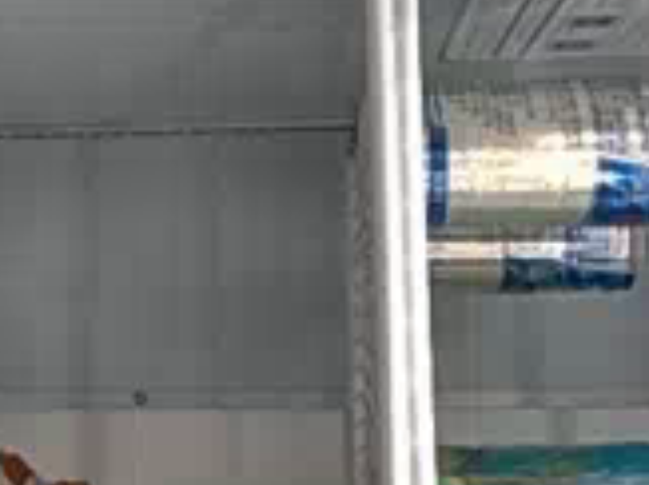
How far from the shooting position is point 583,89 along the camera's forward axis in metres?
0.30

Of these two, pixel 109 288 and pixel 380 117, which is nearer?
pixel 380 117

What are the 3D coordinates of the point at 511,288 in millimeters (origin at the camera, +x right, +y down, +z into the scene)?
(94, 23, 455)

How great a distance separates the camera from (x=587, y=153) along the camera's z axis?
292 mm

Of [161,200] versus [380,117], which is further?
[161,200]

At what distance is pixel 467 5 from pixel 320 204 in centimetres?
26.0

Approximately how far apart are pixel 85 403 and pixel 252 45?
0.31m

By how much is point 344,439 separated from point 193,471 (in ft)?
0.34

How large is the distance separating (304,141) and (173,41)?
21.6cm

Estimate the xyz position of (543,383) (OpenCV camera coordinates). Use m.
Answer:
(0.146, 0.095, 0.605)

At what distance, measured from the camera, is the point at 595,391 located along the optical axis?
60.5 centimetres

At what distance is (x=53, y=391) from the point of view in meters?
0.60

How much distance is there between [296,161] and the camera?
61.0cm

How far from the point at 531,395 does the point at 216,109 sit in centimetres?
28.5

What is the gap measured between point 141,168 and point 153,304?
96mm

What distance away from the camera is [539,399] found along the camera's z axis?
0.60 metres

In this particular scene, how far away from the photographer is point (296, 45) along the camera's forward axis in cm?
41.8

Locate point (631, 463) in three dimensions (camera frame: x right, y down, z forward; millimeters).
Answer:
(146, 106, 435)

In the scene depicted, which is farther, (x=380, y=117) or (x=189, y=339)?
(x=189, y=339)

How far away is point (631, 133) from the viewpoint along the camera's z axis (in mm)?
292

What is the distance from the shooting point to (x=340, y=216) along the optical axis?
609 millimetres
